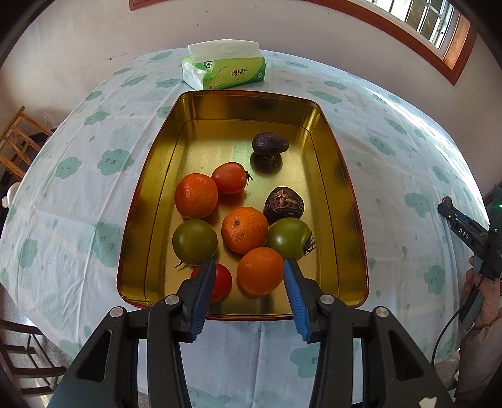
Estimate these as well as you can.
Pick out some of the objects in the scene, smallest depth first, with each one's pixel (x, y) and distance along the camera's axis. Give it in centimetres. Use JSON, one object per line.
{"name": "orange fruit", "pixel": [259, 271], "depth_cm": 12.8}
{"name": "red tomato", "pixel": [222, 286], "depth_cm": 13.2}
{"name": "green tomato", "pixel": [194, 241], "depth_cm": 13.6}
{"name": "orange fruit", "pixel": [244, 229], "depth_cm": 14.3}
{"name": "green tomato", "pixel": [290, 237], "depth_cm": 14.3}
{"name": "orange fruit", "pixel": [196, 195], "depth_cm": 15.1}
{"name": "dried brown mushroom", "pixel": [282, 202], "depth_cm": 16.7}
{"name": "red tomato", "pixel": [229, 178], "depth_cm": 16.9}
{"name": "dried brown mushroom", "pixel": [269, 145], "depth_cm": 19.5}
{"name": "gold metal tray", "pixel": [203, 131], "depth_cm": 22.9}
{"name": "green tissue pack", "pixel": [222, 64], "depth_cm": 24.4}

